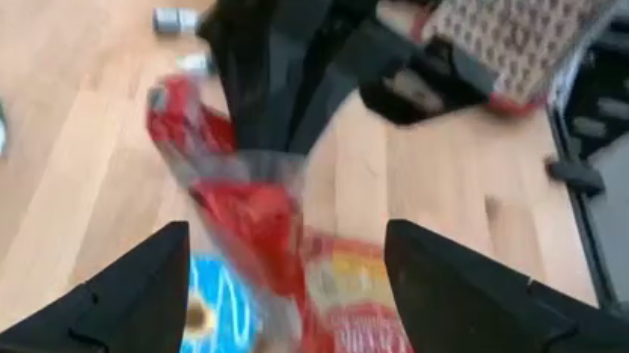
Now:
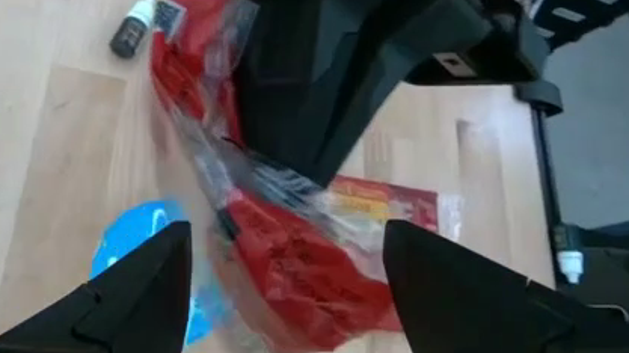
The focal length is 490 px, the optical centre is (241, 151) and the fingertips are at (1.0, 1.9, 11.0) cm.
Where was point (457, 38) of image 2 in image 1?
[382, 58]
